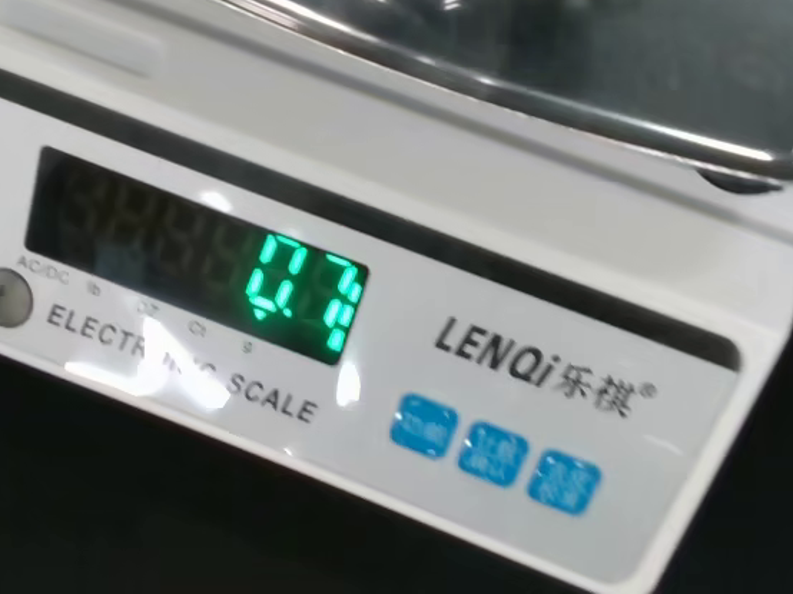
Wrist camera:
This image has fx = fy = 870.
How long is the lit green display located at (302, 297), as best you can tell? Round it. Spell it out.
eight centimetres
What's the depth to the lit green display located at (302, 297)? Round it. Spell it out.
nineteen centimetres
